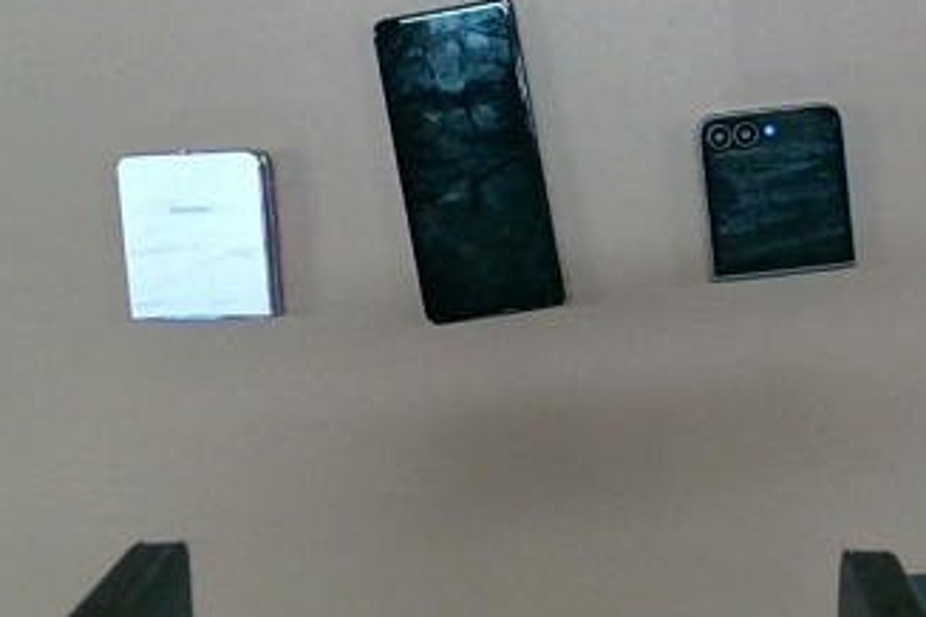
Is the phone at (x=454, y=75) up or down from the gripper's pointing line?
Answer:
up
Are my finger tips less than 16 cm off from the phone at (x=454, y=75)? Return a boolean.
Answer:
false
